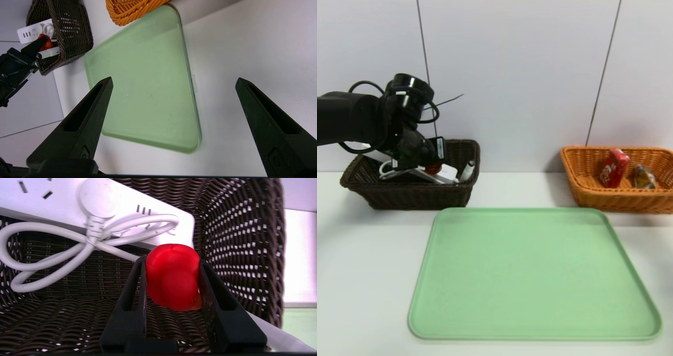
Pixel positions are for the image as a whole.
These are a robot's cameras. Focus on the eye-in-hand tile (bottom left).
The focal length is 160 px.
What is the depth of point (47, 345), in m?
0.12
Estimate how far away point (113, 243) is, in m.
0.14
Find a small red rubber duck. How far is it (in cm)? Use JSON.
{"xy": [173, 279], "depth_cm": 11.4}
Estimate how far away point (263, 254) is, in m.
0.15
